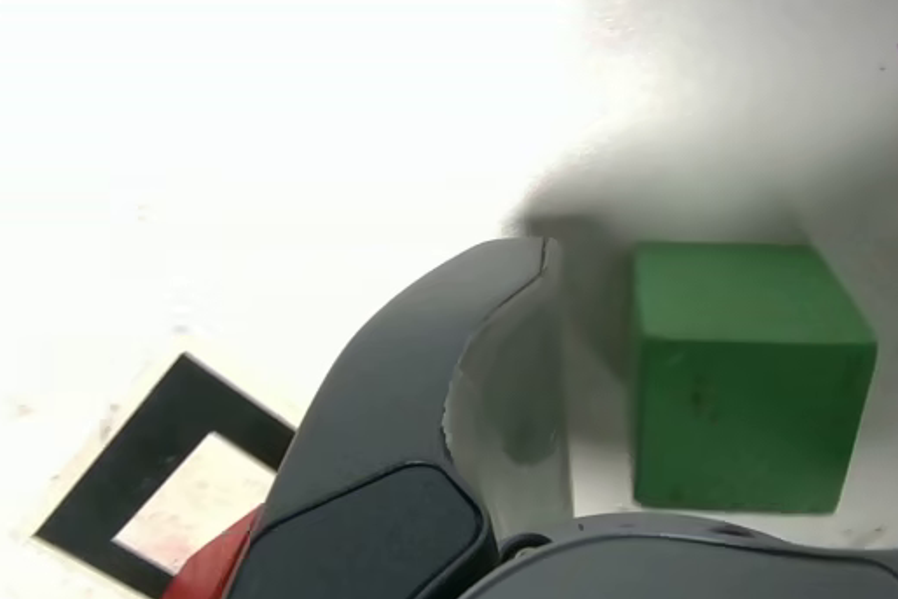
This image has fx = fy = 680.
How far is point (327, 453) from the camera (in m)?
0.077
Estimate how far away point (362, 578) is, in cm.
6.3
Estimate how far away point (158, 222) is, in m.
0.154
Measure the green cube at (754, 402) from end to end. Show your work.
True span ≈ 5.4 cm
Opposite edges: (754, 245), (754, 509)
Apparent span = 509 − 245 = 264 px
